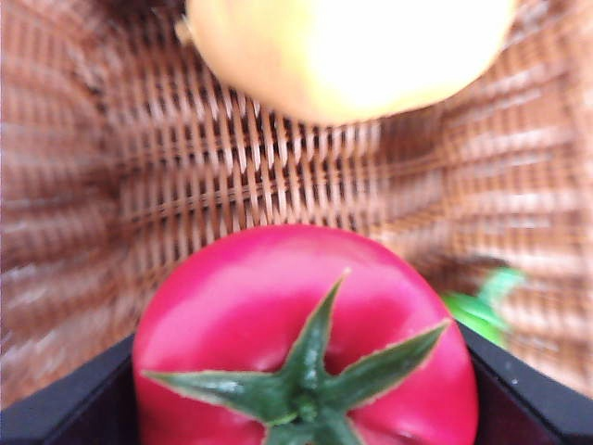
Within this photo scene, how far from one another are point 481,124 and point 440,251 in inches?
2.20

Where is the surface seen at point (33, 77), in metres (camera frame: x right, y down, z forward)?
(-0.086, -0.047, 0.135)

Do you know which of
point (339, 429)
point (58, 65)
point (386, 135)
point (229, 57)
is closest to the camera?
point (339, 429)

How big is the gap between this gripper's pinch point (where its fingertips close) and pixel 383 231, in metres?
0.069

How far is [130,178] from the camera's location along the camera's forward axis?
0.165m

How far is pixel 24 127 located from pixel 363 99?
4.10 inches

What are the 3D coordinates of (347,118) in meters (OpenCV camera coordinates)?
(0.014, -0.032, 0.129)

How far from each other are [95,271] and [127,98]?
66mm

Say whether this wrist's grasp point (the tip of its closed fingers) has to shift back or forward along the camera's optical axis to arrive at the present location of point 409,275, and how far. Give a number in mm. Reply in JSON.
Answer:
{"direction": "back", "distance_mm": 41}

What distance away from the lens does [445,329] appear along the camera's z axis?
3.08 inches

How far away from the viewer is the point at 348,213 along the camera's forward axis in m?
0.176

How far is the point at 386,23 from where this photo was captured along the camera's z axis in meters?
0.109

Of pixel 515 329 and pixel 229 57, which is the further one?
pixel 515 329

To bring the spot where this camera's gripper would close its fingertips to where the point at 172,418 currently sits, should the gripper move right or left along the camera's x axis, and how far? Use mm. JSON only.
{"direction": "left", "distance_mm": 23}

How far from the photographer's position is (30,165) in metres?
0.131

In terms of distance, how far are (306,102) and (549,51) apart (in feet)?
0.251

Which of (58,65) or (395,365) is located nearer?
(395,365)

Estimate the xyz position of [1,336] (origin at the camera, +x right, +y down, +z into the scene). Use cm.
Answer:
(-8.5, 3.2, 11.8)

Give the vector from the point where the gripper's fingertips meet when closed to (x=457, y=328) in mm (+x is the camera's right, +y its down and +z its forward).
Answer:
(30, -8, -38)

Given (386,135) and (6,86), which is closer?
(6,86)

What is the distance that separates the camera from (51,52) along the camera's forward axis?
0.463 ft

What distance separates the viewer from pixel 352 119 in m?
0.131

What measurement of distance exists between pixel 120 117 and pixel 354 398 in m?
0.140

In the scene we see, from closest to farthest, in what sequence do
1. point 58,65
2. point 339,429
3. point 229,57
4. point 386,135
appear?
point 339,429, point 229,57, point 58,65, point 386,135

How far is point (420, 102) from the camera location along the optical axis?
5.23 inches

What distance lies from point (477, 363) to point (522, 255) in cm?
7.3

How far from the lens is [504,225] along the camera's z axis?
0.152 metres
